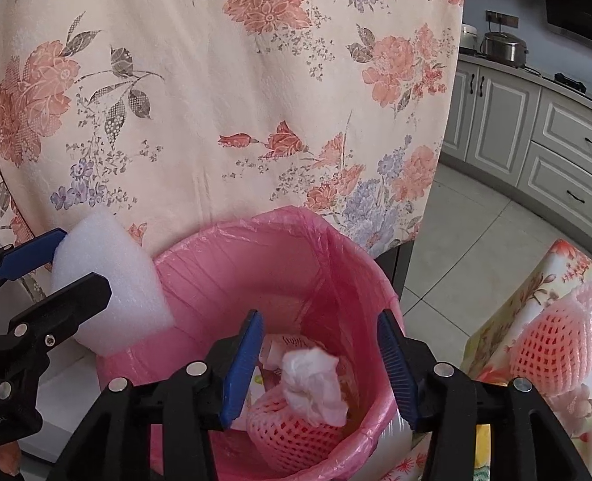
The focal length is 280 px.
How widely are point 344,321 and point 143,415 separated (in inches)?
9.98

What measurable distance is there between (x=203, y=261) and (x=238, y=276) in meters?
0.045

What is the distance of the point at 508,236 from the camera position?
108.6 centimetres

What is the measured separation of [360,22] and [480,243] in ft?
3.868

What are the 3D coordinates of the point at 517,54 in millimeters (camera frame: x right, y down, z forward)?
(1213, -1086, 895)

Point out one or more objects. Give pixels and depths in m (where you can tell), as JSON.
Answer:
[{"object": "pink-lined bin", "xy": [273, 240], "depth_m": 0.270}, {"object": "pink foam fruit net", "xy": [295, 432]}]

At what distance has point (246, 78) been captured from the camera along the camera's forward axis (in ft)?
0.770

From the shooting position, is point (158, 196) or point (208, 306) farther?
point (208, 306)

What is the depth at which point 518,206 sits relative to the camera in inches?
48.46

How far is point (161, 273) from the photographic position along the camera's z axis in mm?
245

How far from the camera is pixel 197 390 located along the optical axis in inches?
2.76

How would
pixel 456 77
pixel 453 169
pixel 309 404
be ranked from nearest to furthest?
pixel 309 404
pixel 456 77
pixel 453 169

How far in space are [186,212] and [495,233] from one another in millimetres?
1390

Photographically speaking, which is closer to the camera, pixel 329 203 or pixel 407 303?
pixel 329 203

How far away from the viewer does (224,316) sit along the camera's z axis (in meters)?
0.321

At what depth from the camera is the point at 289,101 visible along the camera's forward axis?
0.263 metres

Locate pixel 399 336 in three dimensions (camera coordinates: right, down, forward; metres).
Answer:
(0.038, 0.036, 0.094)

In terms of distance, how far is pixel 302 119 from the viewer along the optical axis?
0.280m
